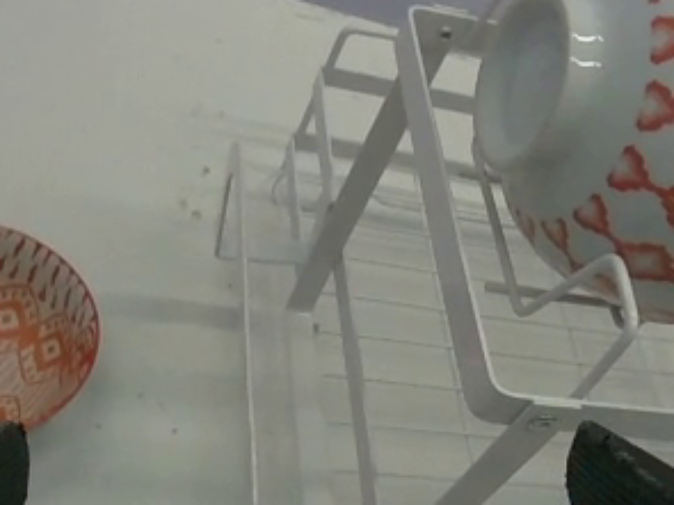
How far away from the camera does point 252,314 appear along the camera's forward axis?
512 millimetres

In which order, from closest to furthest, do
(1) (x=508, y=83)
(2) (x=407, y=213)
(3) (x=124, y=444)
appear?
(1) (x=508, y=83) < (3) (x=124, y=444) < (2) (x=407, y=213)

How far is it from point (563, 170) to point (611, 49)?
31mm

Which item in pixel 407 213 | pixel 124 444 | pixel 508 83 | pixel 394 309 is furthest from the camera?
pixel 407 213

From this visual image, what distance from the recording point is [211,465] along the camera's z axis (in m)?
0.446

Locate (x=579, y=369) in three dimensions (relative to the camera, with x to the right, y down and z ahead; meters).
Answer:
(0.155, 0.075, 0.565)

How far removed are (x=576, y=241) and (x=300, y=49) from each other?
47.6cm

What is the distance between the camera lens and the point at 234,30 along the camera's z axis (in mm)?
667

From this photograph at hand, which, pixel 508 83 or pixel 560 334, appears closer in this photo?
pixel 508 83

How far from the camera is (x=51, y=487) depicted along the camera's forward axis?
0.412 metres

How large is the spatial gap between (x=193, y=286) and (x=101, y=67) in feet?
0.596

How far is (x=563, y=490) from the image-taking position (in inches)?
19.76

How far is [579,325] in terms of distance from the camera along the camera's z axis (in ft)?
1.936

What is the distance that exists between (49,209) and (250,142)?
0.478 feet

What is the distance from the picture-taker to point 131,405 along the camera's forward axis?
0.452m

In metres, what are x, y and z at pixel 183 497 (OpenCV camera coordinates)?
(-0.076, 0.121, 0.430)

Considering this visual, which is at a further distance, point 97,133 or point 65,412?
point 97,133

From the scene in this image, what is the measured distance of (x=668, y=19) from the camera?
0.686 ft

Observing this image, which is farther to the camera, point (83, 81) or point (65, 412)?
point (83, 81)

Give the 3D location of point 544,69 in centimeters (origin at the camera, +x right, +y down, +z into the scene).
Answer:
(5.2, -4.6, 22.9)

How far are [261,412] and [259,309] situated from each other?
0.222 ft

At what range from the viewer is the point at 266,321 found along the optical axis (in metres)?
0.512

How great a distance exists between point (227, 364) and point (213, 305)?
0.131 feet
